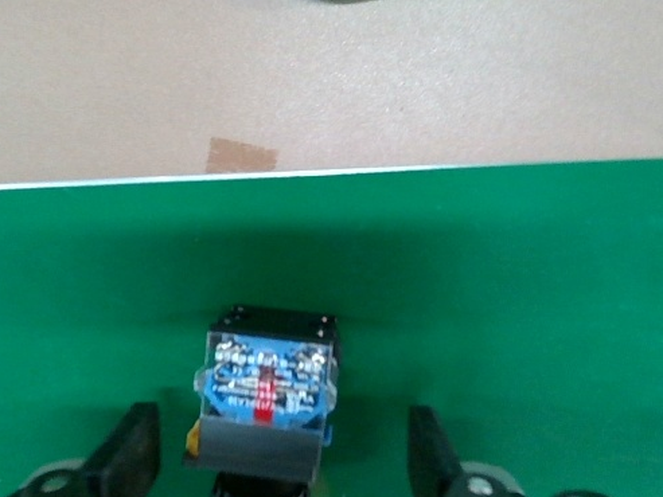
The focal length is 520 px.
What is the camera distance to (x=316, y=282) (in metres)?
0.153

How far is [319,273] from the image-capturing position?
152mm

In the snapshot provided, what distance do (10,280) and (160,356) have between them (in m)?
0.053

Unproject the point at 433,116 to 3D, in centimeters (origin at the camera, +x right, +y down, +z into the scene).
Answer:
(4.2, -5.4, 21.3)

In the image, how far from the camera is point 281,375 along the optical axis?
0.129 meters

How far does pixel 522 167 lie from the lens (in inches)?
5.68

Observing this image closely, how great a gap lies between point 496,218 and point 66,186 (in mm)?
126

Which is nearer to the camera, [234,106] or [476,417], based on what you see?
[476,417]

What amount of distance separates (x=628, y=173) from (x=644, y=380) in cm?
6.0

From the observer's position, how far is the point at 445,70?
20.9cm

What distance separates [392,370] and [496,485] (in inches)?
1.98

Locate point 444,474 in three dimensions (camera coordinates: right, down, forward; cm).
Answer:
(2.5, 5.1, 11.7)

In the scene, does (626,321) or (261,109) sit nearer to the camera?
(626,321)

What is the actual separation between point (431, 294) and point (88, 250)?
10.3 centimetres

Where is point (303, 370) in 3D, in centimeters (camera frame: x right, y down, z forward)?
(-0.7, 3.0, 12.9)

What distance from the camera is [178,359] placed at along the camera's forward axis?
0.159 metres

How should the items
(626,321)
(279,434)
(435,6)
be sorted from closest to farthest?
(279,434) < (626,321) < (435,6)

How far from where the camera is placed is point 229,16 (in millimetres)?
211

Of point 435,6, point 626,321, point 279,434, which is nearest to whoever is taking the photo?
point 279,434

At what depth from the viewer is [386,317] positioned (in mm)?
153

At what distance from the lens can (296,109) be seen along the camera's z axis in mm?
215

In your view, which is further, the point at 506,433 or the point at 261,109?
the point at 261,109
